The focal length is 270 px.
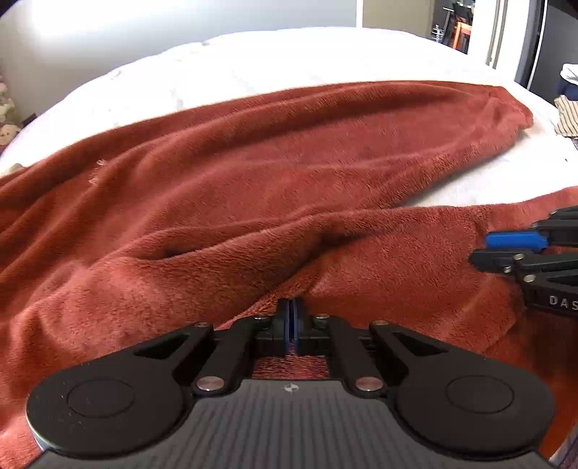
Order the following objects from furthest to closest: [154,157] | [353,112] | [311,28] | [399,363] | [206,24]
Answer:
[206,24] > [311,28] > [353,112] > [154,157] > [399,363]

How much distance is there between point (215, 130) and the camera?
20.3cm

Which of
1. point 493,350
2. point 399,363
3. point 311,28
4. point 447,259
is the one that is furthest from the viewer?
point 311,28

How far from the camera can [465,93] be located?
0.282 meters

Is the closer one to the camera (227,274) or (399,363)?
(399,363)

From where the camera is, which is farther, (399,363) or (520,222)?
(520,222)

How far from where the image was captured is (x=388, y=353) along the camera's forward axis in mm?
74

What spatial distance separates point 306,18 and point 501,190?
5.664ft

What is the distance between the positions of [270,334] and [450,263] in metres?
0.126

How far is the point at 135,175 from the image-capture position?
0.617 ft

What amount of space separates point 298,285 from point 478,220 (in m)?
0.140

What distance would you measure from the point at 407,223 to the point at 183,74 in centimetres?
47.2

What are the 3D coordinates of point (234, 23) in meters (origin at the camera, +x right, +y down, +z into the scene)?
(-0.325, -1.286, 1.174)

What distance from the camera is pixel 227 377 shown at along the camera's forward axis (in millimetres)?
62

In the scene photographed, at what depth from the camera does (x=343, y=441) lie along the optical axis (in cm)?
4.2

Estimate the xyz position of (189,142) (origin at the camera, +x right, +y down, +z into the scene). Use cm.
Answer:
(-8.0, -8.1, 19.6)

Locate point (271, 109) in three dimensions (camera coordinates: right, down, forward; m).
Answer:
(-0.016, -0.114, 0.210)

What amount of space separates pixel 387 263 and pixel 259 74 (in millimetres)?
356

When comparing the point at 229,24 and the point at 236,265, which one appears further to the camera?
the point at 229,24

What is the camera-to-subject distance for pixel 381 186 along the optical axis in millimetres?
184

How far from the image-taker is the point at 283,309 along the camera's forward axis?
0.365 ft

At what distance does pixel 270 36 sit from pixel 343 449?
0.796 metres

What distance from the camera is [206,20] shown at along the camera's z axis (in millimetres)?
1107
